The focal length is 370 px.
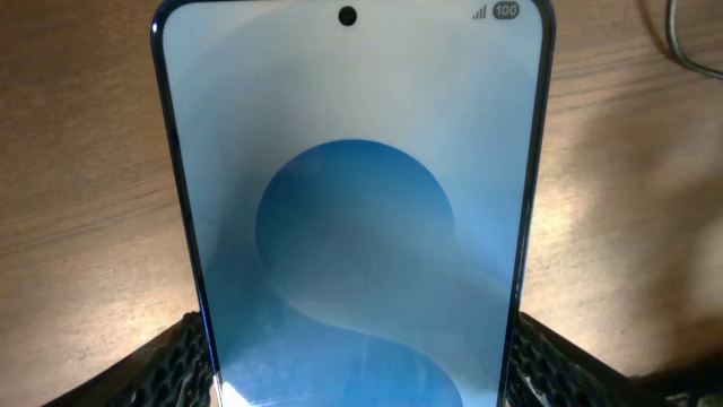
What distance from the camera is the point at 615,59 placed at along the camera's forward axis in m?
0.23

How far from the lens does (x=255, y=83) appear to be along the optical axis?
6.8 centimetres

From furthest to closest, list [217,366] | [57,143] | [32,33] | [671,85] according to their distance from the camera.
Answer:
[671,85] → [57,143] → [32,33] → [217,366]

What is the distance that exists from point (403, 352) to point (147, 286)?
24.0cm

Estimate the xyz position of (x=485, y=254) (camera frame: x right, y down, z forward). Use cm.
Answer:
(2.7, 1.1, 8.0)

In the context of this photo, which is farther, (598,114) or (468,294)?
(598,114)

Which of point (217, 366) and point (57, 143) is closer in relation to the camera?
point (217, 366)

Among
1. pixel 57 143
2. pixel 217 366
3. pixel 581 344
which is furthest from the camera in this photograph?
pixel 581 344

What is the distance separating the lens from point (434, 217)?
0.08 metres

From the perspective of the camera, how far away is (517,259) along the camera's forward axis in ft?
0.27

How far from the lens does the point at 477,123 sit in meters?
0.07

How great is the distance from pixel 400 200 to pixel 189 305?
0.822 feet

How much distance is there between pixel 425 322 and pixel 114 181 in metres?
0.22

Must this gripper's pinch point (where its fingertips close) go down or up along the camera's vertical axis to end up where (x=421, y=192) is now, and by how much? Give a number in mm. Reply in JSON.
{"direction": "up", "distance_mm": 36}

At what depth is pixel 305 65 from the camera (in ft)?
0.22

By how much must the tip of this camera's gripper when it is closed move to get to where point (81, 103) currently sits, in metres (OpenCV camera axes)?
(-0.158, -0.091, 0.110)

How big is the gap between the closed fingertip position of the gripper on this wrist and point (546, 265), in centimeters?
25.6

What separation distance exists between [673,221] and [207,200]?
365 mm

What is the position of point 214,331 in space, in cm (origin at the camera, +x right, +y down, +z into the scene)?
(-3.4, 3.0, 8.5)

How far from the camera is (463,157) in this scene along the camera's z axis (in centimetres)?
7.4

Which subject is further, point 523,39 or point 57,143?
point 57,143

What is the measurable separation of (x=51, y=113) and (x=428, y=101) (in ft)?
0.77

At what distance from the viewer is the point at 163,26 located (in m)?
0.07

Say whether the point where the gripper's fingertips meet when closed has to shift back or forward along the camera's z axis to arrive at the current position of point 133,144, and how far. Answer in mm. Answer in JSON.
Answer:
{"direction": "forward", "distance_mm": 123}

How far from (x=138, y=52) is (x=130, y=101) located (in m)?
0.03

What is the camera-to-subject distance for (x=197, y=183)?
74mm

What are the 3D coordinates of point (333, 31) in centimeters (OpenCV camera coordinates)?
(-0.5, -3.1, 6.6)
